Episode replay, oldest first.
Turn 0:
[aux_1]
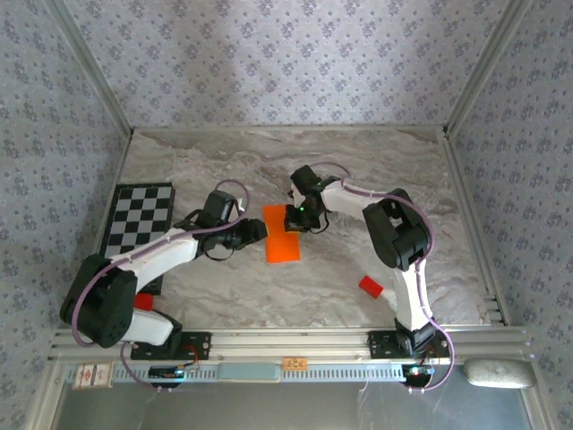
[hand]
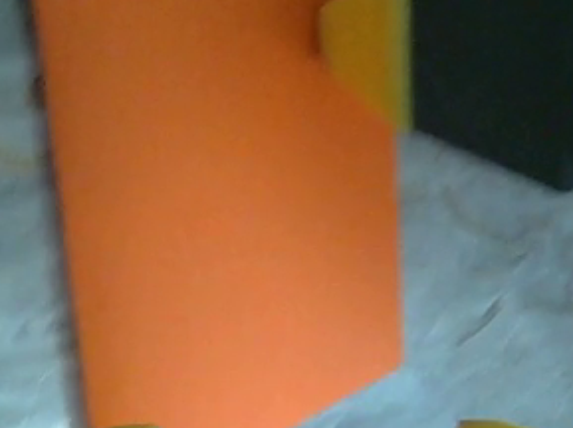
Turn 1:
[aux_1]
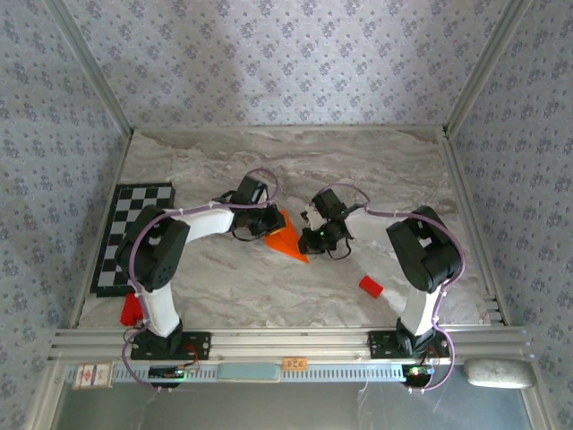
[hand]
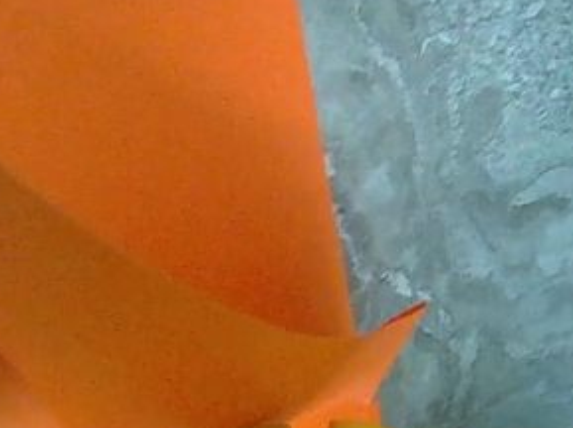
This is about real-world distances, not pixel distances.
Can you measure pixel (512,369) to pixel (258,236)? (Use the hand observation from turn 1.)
0.091 meters
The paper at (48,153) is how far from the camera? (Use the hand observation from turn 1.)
0.090 meters
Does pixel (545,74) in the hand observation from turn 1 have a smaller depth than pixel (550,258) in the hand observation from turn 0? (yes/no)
yes
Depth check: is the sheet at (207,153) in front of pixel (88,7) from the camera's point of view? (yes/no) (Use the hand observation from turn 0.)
no
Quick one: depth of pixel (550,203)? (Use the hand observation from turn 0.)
0.267 meters
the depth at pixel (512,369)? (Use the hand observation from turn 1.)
0.180 meters
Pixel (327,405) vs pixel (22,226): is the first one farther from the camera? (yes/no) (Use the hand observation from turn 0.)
yes
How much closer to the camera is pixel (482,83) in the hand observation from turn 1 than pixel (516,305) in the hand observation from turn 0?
0.120 meters
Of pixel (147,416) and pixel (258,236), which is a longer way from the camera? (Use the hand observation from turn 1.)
pixel (258,236)
